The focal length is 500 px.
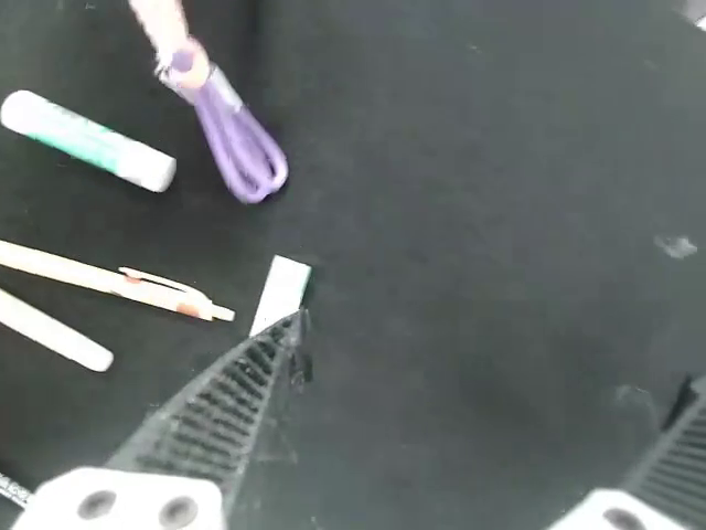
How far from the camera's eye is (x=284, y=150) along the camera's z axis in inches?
11.61

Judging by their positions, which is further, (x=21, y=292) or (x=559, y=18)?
(x=559, y=18)

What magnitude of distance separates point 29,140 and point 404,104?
0.706 ft

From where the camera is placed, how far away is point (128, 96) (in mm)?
287

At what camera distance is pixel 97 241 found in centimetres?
26.8

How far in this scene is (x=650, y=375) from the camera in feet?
0.984

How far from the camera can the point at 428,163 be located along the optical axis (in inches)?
12.10

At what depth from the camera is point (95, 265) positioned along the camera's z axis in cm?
26.5

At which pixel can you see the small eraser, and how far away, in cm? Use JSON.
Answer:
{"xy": [279, 288], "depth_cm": 26.7}

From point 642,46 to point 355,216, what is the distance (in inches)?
9.61

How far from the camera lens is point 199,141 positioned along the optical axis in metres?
0.288

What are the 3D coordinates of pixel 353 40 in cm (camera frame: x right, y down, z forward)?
(0.5, -13.9, 31.7)

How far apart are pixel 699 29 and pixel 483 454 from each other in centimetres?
34.2

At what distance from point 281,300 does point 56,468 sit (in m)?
0.134

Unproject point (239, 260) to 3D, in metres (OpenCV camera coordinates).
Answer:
(-0.059, 0.000, 0.277)

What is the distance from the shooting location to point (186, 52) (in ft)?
0.787
